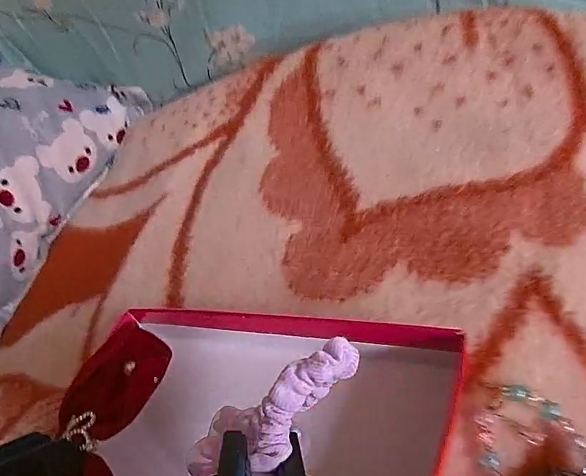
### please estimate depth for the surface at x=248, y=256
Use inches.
11.5 inches from the camera.

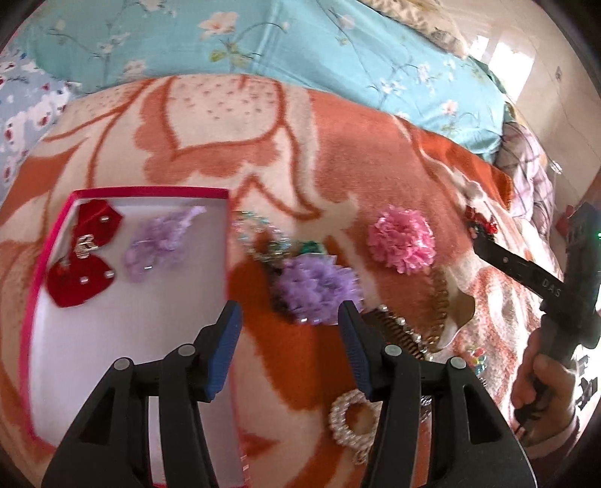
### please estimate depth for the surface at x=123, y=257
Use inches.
7.5 inches from the camera.

